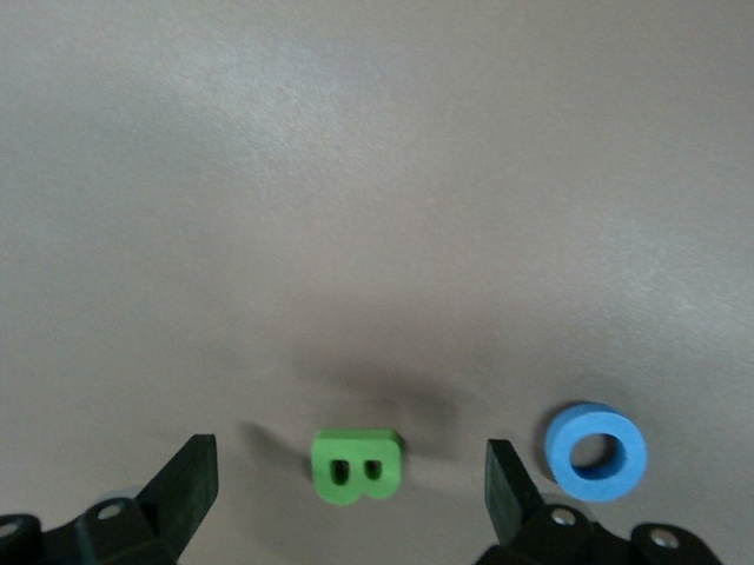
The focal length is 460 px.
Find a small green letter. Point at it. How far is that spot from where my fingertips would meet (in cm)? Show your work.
Where the fingertips would meet: pixel (352, 460), depth ≈ 16.4 cm
Small green letter: pixel (355, 462), depth ≈ 15.9 cm
Ahead = object depth − fingertip depth = 15.9 − 16.4 = -0.5 cm
Right of the fingertips ≈ 0.1 cm
Down from the fingertips ≈ -0.1 cm
Straight-line distance = √(ahead² + right² + down²) = √((-0.5)² + 0.1² + (-0.1)²) = 0.5 cm
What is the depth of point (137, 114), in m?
0.156
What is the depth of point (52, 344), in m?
0.168
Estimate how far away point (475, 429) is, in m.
0.163
